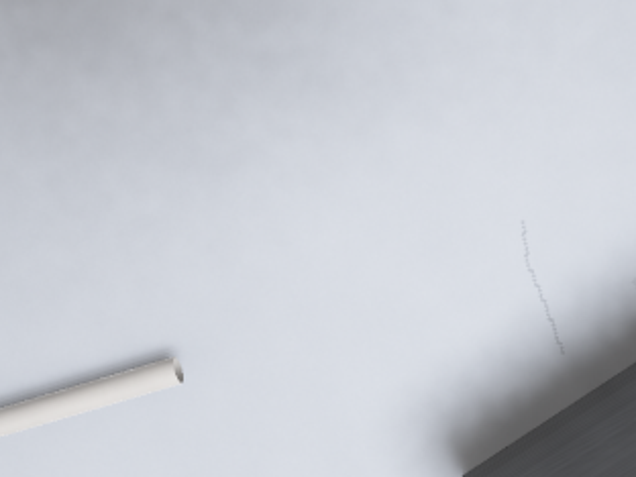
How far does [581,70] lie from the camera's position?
22.1 centimetres

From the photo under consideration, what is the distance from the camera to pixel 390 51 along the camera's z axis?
221 millimetres

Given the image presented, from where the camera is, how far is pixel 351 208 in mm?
231

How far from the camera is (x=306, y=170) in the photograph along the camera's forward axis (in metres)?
0.229

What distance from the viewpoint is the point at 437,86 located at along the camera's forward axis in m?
0.223

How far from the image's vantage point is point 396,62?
8.73 inches

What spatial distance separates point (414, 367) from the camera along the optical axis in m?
0.241

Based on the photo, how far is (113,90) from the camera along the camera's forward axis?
0.741ft

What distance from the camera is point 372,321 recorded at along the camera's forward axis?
0.238 metres
